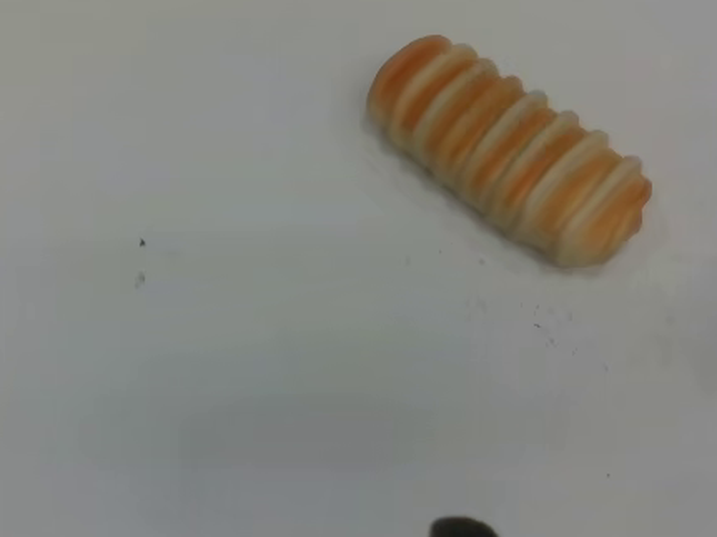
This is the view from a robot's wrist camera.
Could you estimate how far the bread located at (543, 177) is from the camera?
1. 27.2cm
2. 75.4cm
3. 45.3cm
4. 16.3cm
3. 45.3cm
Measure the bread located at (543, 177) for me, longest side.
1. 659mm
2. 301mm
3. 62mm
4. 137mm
4. 137mm
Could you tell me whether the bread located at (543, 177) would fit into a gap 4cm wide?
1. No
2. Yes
1. No
